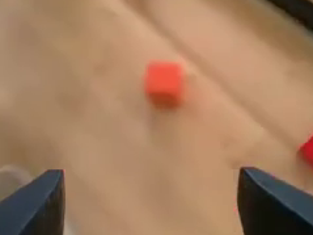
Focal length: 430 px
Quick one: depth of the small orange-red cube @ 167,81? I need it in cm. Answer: About 37.9 cm
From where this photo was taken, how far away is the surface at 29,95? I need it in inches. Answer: About 17.1 in
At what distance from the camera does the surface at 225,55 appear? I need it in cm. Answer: About 41.4 cm
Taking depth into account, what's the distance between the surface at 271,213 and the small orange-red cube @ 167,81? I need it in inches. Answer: About 11.6 in
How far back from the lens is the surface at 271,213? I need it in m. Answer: About 0.088 m
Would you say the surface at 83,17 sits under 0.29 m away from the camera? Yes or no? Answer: No
